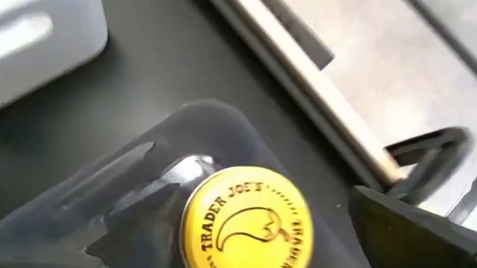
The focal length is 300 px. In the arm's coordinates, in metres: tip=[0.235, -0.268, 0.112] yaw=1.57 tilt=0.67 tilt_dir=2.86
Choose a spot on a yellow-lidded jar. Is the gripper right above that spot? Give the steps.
Yellow-lidded jar: pixel (248, 239)
Spot straight below the gripper: (224, 215)
Error right in the picture ≈ -0.012 m, ignoring height (the point only appears right of the landing spot because of the viewpoint)
Error up in the picture ≈ -0.014 m
Picture right, in the arm's axes = (cos(yaw), sin(yaw)) = (cos(1.57), sin(1.57)) = (0.001, 1.000)
Picture up, in the arm's axes = (-sin(yaw), cos(yaw)) = (-1.000, 0.001)
Move = error right × picture right + error up × picture up = -0.012 × (0.001, 1.000) + (-0.014) × (-1.000, 0.001) = (0.014, -0.012) m
New position = tip + move = (0.235, -0.268) + (0.014, -0.012) = (0.249, -0.280) m
Length of the move = √(0.014² + (-0.012)²) = 0.018 m
Lined up (within 0.02 m)? 0.018 < 0.02, so yes
